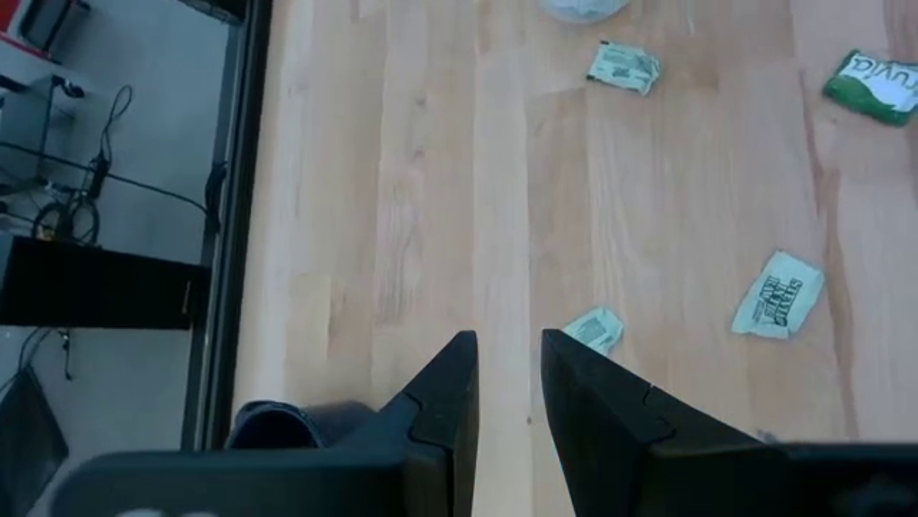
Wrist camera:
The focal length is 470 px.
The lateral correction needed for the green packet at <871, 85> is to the right.
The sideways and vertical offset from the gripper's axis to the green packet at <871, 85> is 0.242 m right and 0.062 m up.
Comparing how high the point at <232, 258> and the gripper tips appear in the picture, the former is higher.
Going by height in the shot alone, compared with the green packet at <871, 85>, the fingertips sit lower.
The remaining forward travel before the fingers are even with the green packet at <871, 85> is 0.209 m.
